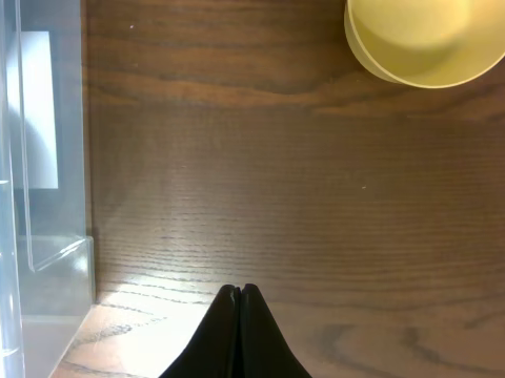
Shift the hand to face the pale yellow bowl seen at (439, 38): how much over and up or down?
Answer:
Right 15.8 centimetres; up 6.8 centimetres
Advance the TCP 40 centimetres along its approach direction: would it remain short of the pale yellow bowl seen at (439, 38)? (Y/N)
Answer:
N
